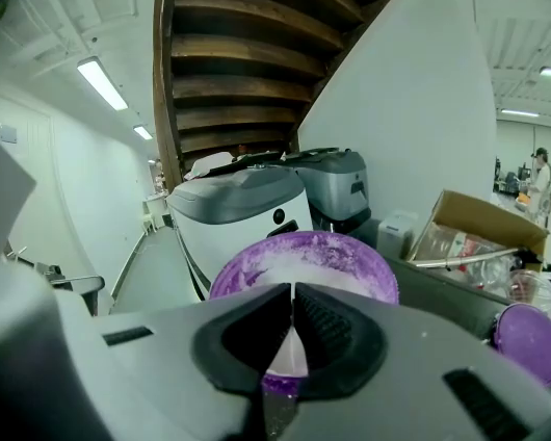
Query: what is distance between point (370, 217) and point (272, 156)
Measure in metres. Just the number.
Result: 0.981
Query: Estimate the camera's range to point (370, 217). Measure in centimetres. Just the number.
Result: 111.1
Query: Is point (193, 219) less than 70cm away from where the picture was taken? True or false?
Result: True
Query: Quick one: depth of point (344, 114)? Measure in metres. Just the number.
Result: 1.057
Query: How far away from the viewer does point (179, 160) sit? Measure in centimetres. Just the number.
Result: 129.2
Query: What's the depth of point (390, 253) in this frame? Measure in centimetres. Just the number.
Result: 76.1
